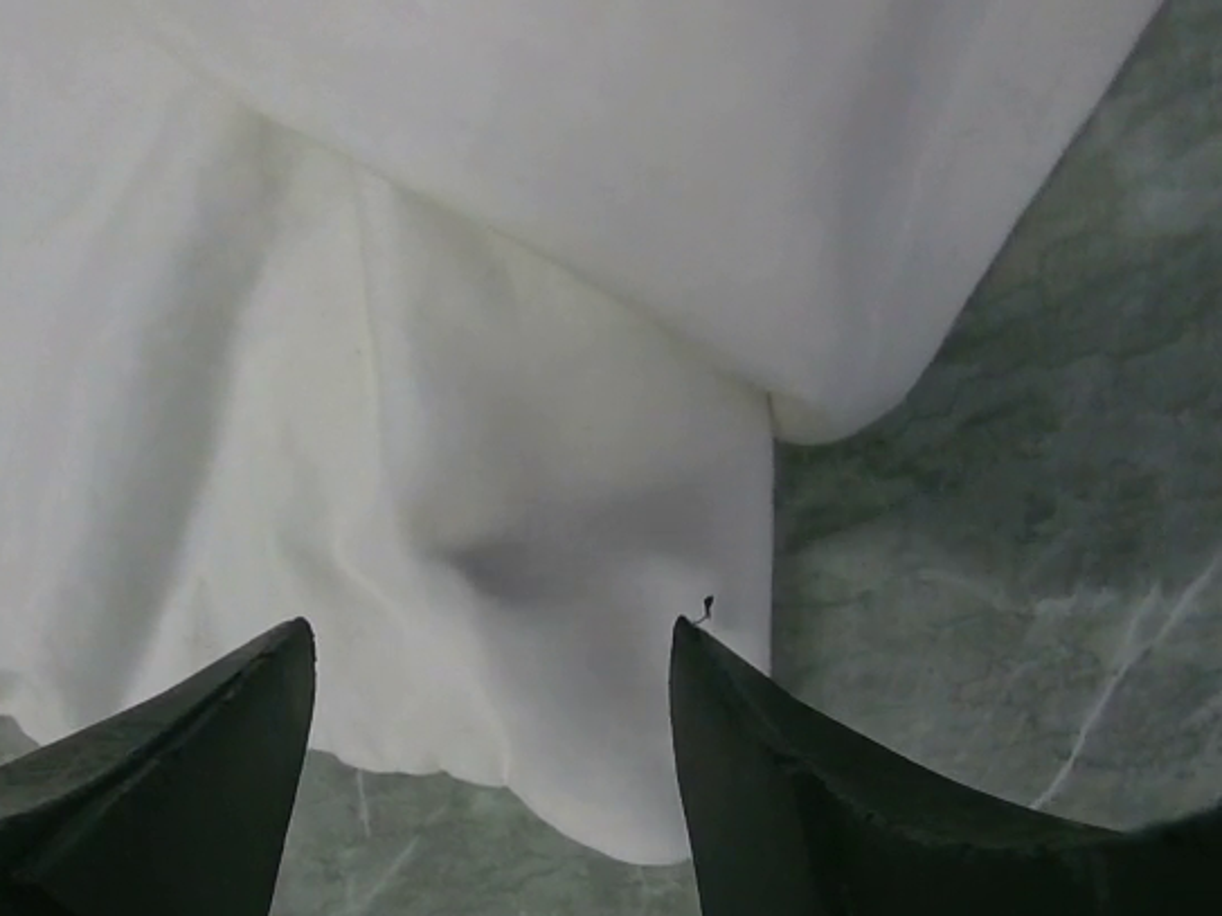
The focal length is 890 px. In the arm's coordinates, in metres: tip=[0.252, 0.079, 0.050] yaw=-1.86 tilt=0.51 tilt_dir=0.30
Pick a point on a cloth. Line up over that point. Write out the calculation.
Cloth: at (403, 325)
Going straight down, the gripper lands at: (531, 579)
Error right in the picture: about -0.022 m
Error up in the picture: about 0.048 m
Picture right, in the arm's axes = (cos(yaw), sin(yaw)) = (cos(-1.86), sin(-1.86)) = (-0.285, -0.958)
Picture up, in the arm's axes = (-sin(yaw), cos(yaw)) = (0.958, -0.285)
Move = error right * picture right + error up * picture up = -0.022 * (-0.285, -0.958) + 0.048 * (0.958, -0.285) = (0.052, 0.007) m
Target = tip + move = (0.252, 0.079) + (0.052, 0.007) = (0.304, 0.086) m
Distance to move = sqrt(0.052^2 + 0.007^2) = 0.052 m
Lined up before moving (within 0.02 m)? 0.052 >= 0.02, so no
